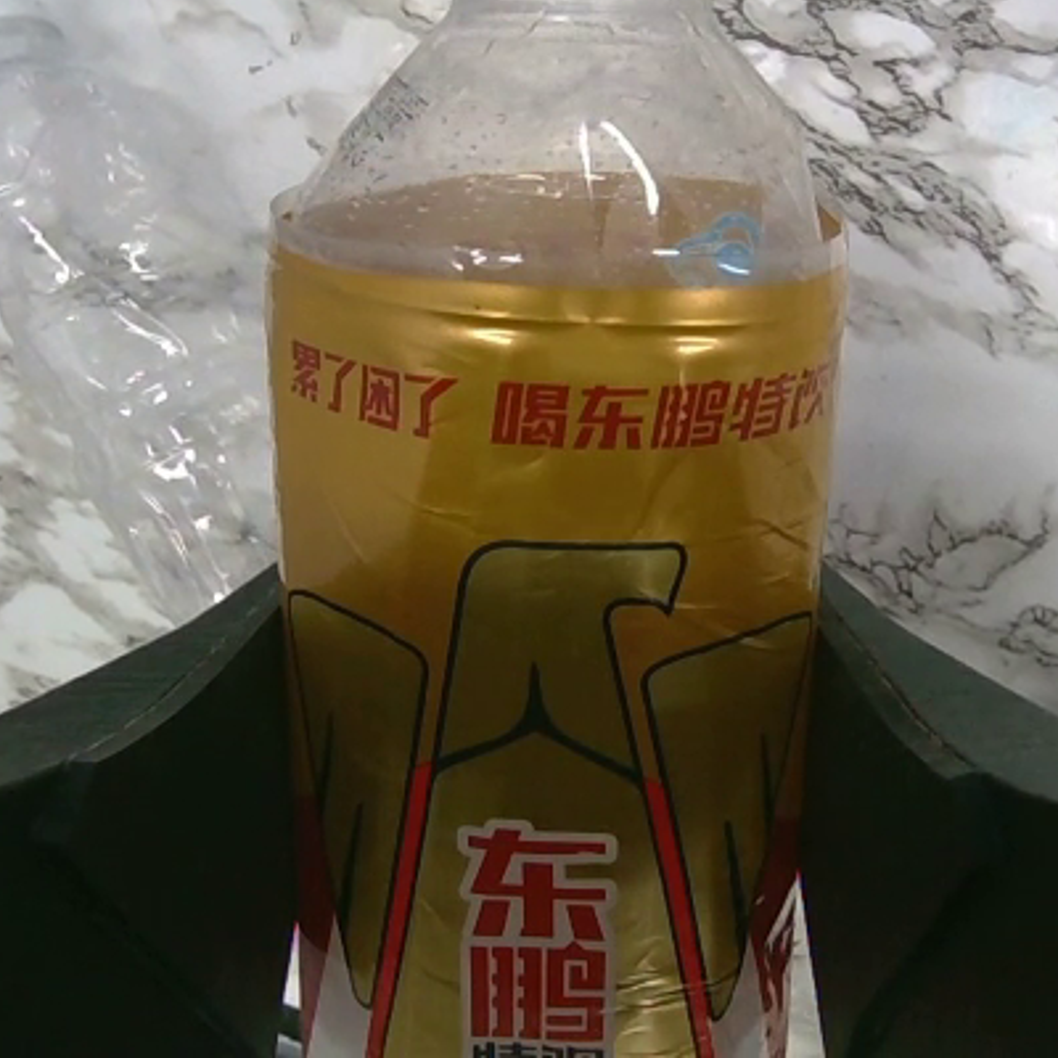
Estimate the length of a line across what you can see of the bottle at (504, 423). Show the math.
True span: about 5.9 cm
Opposite edges: (276, 423), (829, 423)
Span in pixels = 829 - 276 = 553 px
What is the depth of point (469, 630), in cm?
10.1
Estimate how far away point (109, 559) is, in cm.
31.7
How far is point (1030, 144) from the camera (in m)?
0.26
